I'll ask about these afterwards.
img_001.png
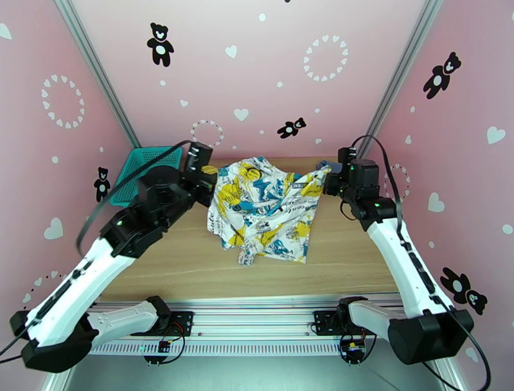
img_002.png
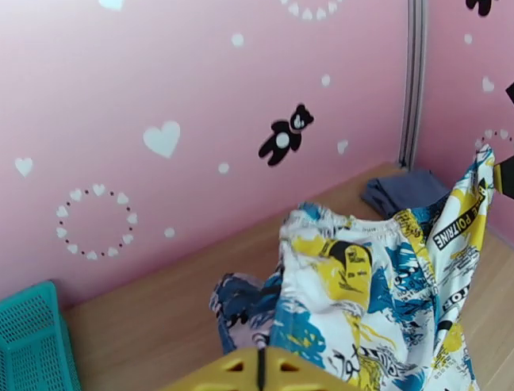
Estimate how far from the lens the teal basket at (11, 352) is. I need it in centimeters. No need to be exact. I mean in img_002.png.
51
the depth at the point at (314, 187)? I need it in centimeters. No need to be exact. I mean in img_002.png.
81
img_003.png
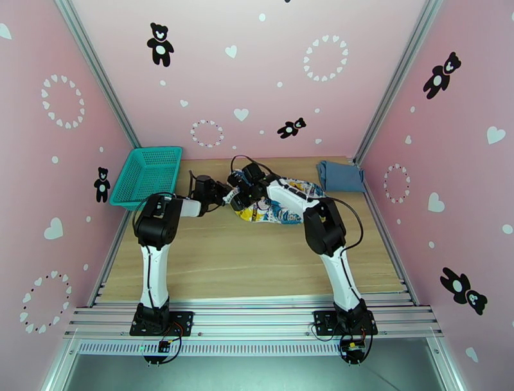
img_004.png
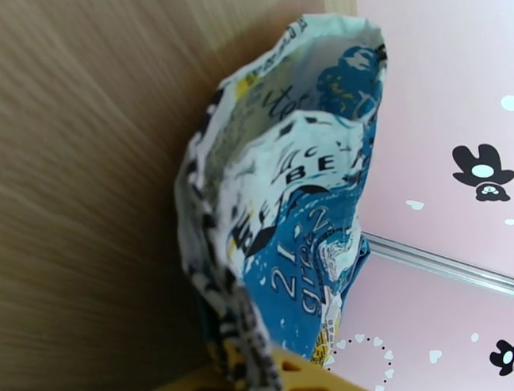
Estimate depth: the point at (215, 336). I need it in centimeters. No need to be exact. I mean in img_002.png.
55
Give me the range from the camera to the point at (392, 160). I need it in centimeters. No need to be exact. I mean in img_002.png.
92
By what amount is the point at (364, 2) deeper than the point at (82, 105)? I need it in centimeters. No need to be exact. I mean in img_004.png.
17
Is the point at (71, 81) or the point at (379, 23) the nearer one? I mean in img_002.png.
point at (71, 81)
